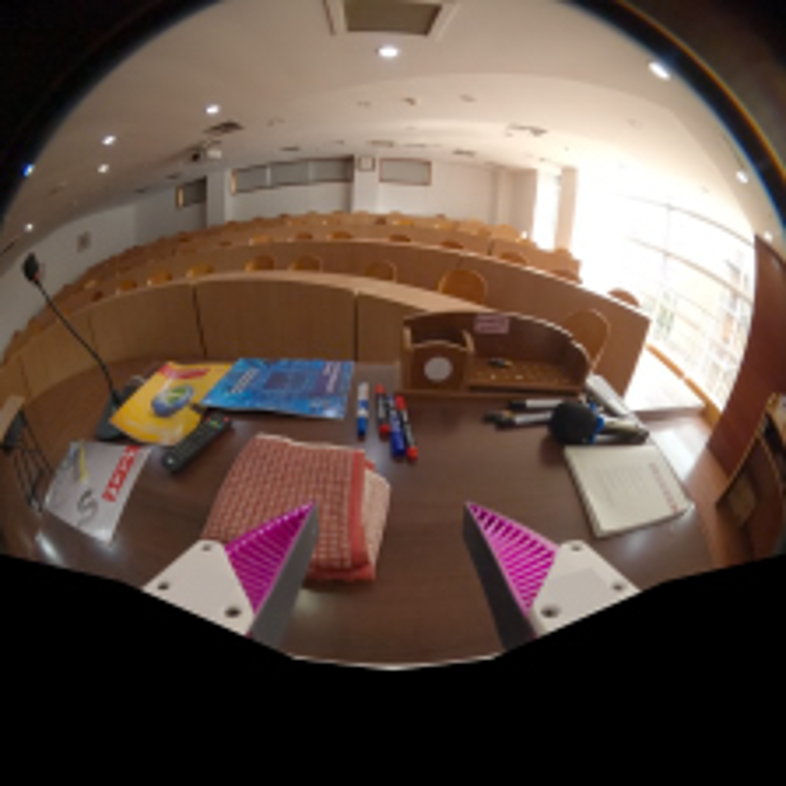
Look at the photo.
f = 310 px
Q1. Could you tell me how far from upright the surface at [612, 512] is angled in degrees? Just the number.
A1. 87

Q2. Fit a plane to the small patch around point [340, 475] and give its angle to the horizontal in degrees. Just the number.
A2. 5

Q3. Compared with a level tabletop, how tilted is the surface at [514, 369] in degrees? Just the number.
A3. 9

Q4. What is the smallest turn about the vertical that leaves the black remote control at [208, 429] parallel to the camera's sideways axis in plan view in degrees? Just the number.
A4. 69

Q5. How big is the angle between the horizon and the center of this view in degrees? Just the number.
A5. 34

